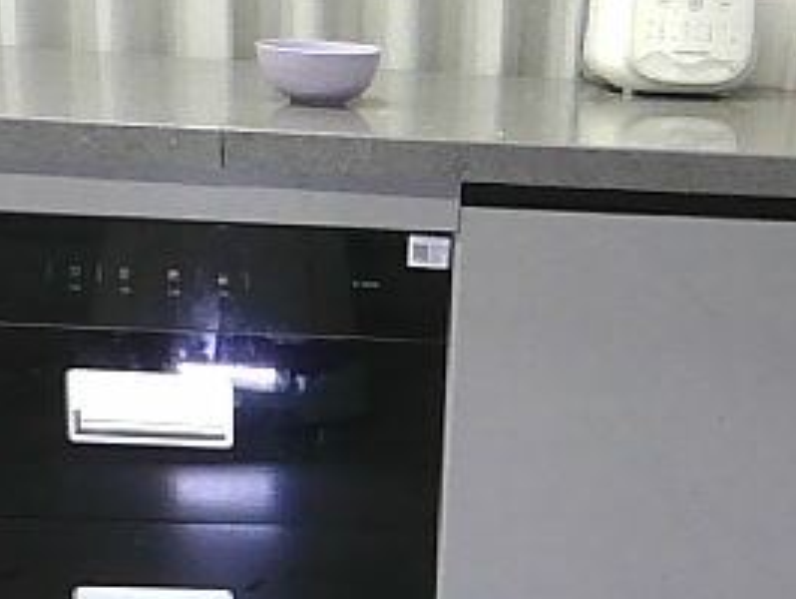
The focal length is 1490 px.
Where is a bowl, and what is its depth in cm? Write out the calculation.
Position in the image: (312, 70)
Opposite edges: (264, 73), (372, 73)
Size in the image = 372 − 264 = 108 px
Actual size ≈ 11.2 cm
Depth = focal length × actual size ÷ size in the image = 1490 × 11.2 ÷ 108 = 154.5 cm
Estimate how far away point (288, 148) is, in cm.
140.4
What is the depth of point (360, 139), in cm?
140.3
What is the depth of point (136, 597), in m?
1.521
